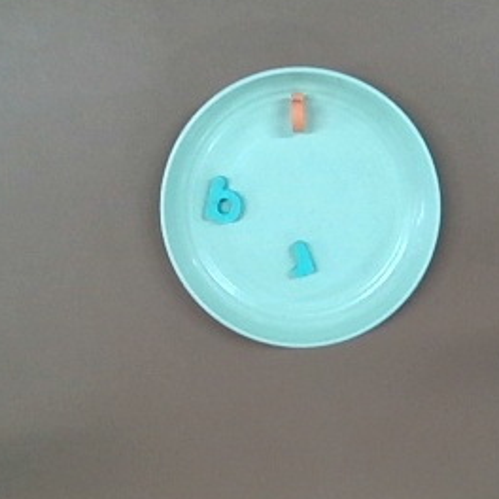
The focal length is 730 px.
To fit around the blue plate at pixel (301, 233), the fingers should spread 19.7 cm.
